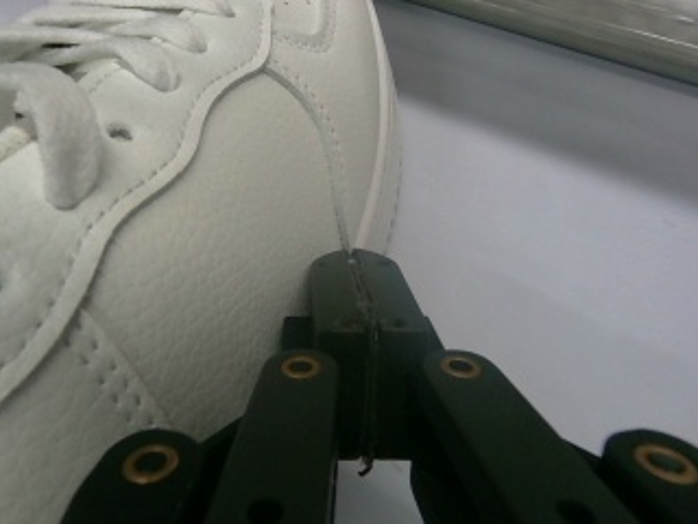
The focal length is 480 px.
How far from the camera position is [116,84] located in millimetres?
87

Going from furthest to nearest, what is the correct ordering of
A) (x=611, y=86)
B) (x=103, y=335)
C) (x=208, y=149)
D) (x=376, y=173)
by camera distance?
1. (x=611, y=86)
2. (x=376, y=173)
3. (x=208, y=149)
4. (x=103, y=335)

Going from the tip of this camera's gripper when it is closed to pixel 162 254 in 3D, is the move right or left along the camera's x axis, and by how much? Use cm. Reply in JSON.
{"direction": "left", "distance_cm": 3.1}

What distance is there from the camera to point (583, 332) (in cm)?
13.8

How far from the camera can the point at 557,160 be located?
0.525 feet

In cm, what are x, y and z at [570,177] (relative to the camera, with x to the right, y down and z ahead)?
(7.0, -2.7, 15.7)

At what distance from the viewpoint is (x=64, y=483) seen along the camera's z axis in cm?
6.1

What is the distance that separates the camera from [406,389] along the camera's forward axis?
0.076 meters

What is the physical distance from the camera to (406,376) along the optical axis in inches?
3.01

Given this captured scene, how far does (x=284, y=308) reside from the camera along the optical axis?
9.6cm

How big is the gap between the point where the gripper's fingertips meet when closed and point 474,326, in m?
0.048

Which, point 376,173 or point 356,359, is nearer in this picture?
point 356,359

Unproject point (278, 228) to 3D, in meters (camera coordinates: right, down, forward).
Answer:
(-0.015, -0.007, 0.098)

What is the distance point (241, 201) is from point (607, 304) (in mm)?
109

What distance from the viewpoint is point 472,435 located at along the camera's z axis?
5.7 cm

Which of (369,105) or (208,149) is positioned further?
(369,105)

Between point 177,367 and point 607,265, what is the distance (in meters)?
0.126

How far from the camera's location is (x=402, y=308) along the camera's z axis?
8.4 cm

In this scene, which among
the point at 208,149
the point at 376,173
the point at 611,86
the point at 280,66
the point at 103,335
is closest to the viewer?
the point at 103,335

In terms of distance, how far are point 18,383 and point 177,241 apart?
0.107ft

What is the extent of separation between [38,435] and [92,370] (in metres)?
0.011

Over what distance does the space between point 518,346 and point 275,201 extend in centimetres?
8.2

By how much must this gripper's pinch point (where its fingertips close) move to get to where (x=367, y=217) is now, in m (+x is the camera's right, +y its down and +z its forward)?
(0.006, -0.019, 0.019)

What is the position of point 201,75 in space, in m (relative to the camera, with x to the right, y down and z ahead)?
(-0.031, -0.039, 0.097)

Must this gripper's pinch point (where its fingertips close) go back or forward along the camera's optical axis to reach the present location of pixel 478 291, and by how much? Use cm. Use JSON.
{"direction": "forward", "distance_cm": 3.2}

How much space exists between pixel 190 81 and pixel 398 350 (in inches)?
2.66

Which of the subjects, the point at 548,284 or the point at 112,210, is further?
the point at 548,284
